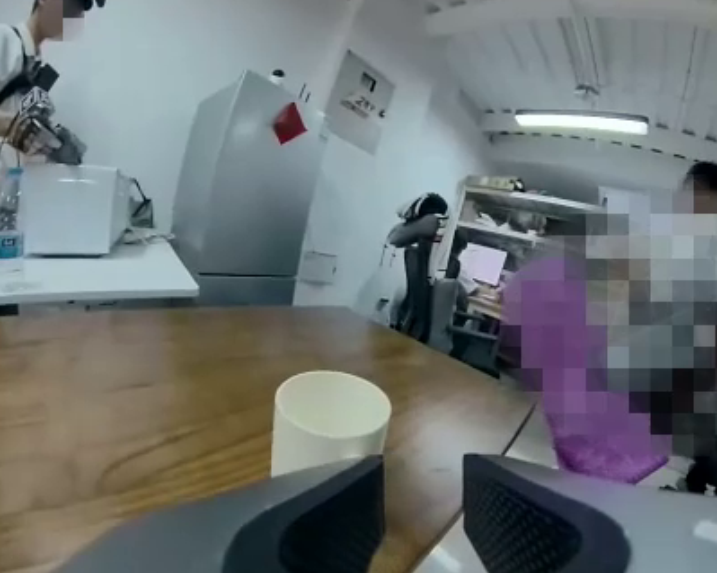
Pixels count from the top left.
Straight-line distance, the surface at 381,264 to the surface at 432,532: 2.40 metres.
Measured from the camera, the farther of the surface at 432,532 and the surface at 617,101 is the surface at 617,101.
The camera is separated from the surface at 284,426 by 0.16 metres.
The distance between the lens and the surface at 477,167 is 3.30 metres.
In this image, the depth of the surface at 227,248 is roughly 1.21 metres.
